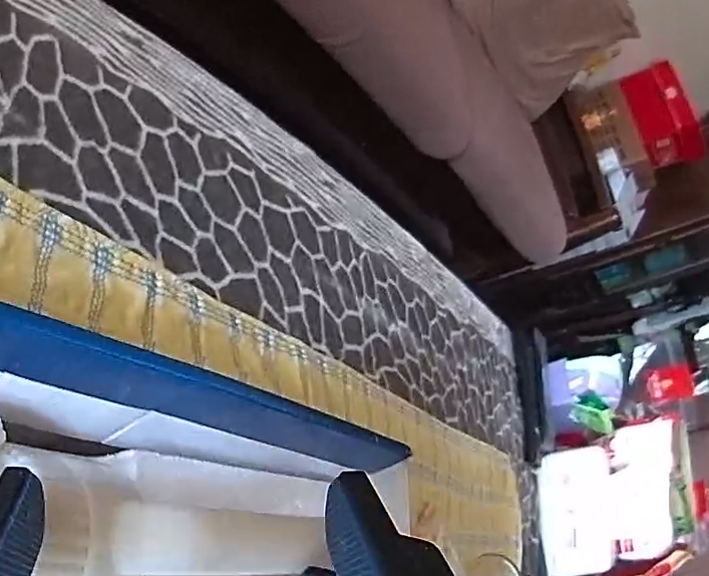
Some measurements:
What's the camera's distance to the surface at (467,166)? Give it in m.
1.253 m
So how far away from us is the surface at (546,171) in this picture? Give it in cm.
164.5 cm
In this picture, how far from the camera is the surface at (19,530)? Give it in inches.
3.4 in
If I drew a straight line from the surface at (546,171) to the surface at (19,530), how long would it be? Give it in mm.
1708 mm
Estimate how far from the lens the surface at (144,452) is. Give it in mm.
152 mm
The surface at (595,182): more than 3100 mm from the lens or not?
no
